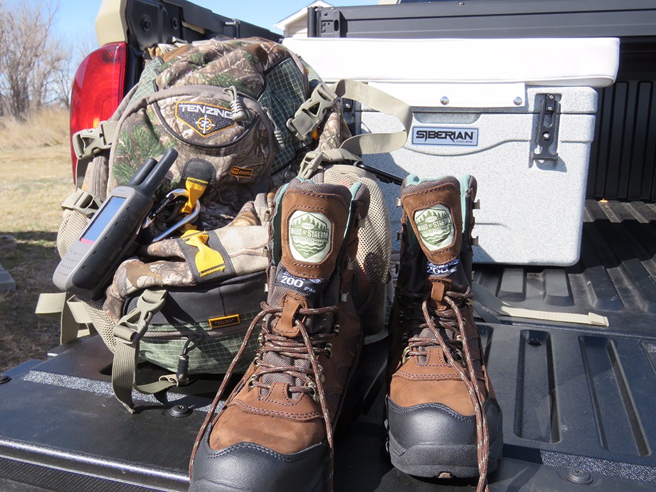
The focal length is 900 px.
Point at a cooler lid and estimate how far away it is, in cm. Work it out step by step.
Pixel: (464, 60)
Opposite edges: (285, 43), (618, 63)
Span in the image = √((618 - 285)² + (63 - 43)²) = 334 px
Actual span ≈ 53.4 cm
Distance = focal length · actual span / span in the image = 900 · 53.4 / 334 = 143.9 cm
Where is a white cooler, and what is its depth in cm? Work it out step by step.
Pixel: (489, 129)
Opposite edges: (287, 40), (583, 186)
Span in the image = √((583 - 287)² + (186 - 40)²) = 330 px
Actual span ≈ 54.3 cm
Distance = focal length · actual span / span in the image = 900 · 54.3 / 330 = 148.1 cm
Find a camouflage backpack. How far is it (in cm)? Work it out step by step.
Pixel: (210, 201)
Opposite edges: (116, 394), (284, 47)
Span in the image = √((284 - 116)² + (394 - 47)²) = 386 px
Actual span ≈ 52.9 cm
Distance = focal length · actual span / span in the image = 900 · 52.9 / 386 = 123.3 cm
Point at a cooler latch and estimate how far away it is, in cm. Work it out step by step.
Pixel: (547, 130)
Opposite edges: (543, 160), (551, 94)
Span in the image = √((551 - 543)² + (160 - 94)²) = 66 px
Actual span ≈ 10.9 cm
Distance = focal length · actual span / span in the image = 900 · 10.9 / 66 = 148.6 cm
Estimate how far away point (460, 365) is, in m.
1.045
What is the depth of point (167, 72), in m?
1.278
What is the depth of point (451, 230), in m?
1.049
